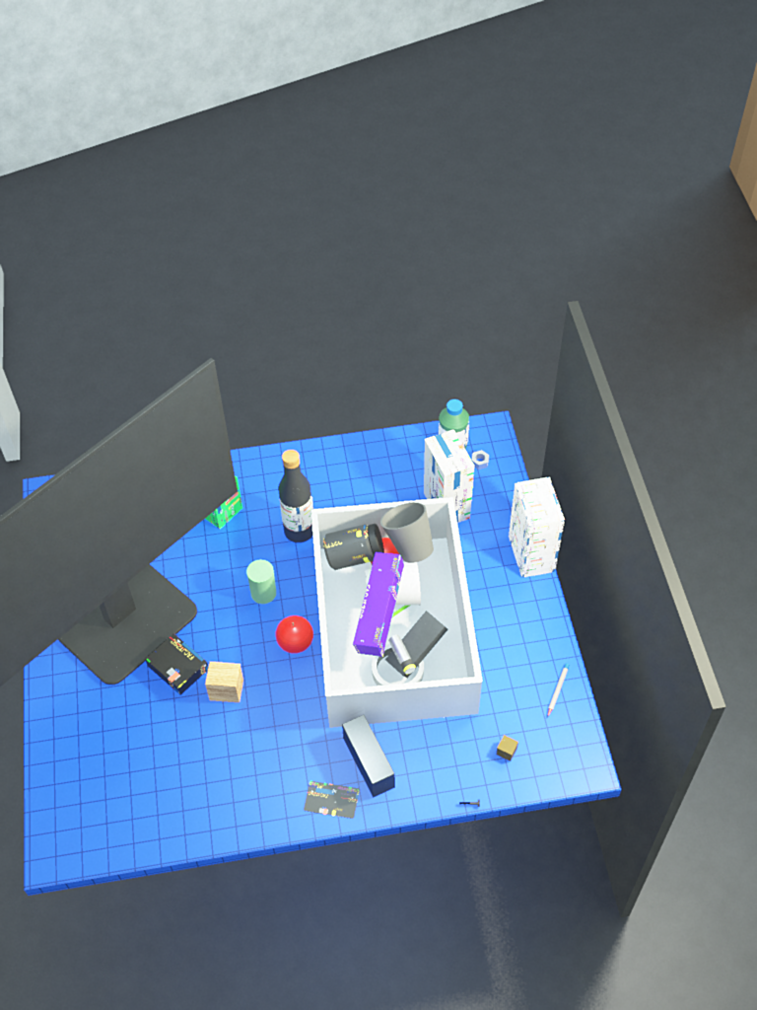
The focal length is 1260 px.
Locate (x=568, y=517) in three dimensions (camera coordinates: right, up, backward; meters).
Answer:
(0.395, -0.026, -2.612)

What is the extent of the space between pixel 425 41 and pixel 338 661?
2976 millimetres

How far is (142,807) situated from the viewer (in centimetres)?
209.4

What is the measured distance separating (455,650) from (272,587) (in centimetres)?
35.3

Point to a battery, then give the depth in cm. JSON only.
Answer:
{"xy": [401, 654], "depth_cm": 217.8}

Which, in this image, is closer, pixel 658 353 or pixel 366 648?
pixel 366 648

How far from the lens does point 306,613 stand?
7.572ft

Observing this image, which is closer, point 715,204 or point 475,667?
point 475,667

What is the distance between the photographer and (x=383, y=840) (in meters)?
2.774

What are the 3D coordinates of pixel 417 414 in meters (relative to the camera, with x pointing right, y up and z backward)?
(0.108, 0.250, -3.484)

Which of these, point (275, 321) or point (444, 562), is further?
point (275, 321)

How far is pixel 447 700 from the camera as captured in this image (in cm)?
213.1

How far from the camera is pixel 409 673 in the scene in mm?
2177

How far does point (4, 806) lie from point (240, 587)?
36.57 inches

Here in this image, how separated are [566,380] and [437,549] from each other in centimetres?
42.5

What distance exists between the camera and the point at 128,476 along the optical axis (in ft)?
6.681

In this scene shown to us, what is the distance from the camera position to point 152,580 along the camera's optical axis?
2.343 metres

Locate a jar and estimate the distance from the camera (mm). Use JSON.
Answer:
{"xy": [353, 545], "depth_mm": 2250}

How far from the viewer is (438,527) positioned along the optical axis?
2.364 meters
